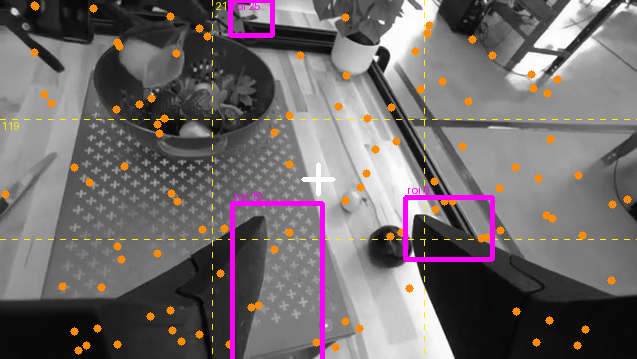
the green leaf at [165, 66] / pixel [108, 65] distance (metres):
0.05
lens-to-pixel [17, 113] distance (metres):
0.46
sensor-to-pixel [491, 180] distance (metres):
2.00
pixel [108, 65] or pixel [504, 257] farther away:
pixel [108, 65]
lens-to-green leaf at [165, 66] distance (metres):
0.29
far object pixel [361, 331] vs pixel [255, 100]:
pixel [361, 331]
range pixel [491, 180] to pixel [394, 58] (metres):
1.25
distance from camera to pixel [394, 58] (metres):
2.62
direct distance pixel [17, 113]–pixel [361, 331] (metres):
0.56
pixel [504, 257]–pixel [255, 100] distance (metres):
0.30
